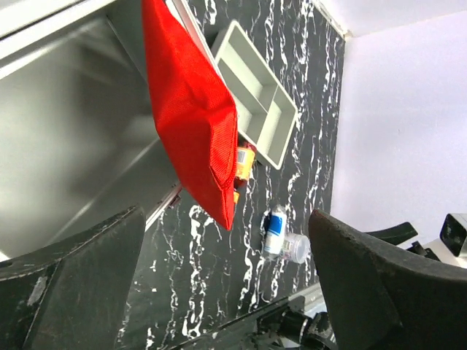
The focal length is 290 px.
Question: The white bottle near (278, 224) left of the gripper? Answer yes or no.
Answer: no

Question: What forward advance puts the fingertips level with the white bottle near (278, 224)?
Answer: 219 mm

